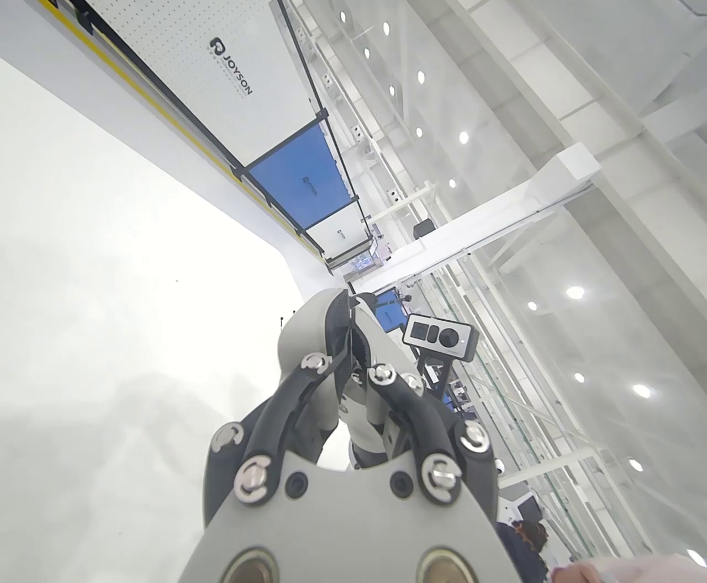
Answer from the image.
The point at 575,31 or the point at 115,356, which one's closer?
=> the point at 115,356
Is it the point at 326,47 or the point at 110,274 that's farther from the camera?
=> the point at 326,47
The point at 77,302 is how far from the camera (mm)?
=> 204 mm
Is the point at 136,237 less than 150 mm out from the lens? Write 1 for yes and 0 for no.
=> 0
